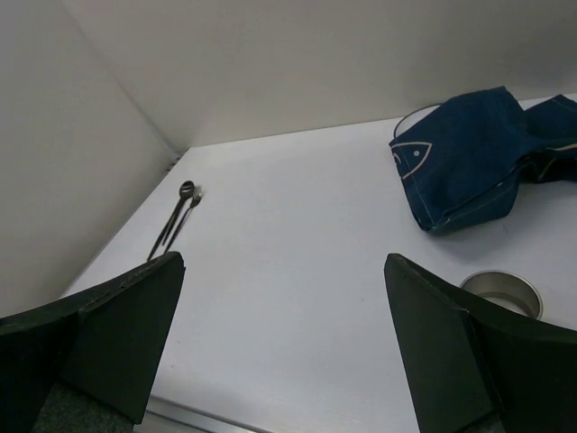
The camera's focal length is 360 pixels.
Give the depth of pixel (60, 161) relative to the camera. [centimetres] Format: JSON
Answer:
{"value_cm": 85.5}
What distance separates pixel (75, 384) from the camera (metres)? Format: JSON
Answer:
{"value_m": 0.078}
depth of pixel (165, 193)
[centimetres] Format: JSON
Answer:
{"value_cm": 96.6}
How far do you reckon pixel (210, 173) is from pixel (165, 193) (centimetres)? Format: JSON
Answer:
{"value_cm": 13.7}
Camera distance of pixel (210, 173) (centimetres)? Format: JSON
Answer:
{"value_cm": 95.5}
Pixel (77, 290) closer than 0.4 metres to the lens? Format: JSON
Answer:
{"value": false}
